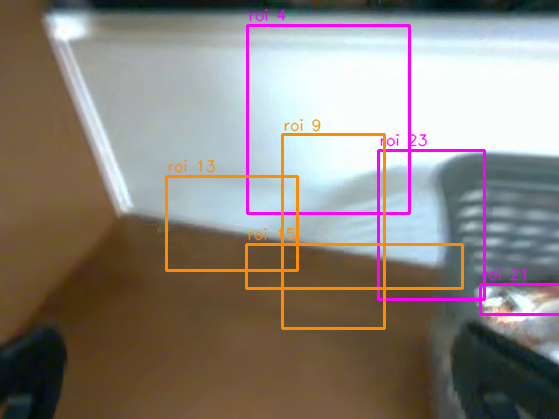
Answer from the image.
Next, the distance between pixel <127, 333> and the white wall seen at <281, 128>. ~40.0cm
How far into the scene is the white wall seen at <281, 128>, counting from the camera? ~58.9cm
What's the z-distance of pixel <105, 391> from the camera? ~51.2cm
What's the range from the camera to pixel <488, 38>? ~44.7cm
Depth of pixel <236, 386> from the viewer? ~51.2cm
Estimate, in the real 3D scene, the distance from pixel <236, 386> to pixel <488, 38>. ~54.1cm
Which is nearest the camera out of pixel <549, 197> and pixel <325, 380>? pixel <549, 197>
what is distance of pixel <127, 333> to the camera ~58.3cm
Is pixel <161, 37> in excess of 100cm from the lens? no
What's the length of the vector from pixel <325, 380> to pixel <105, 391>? ~30.4cm
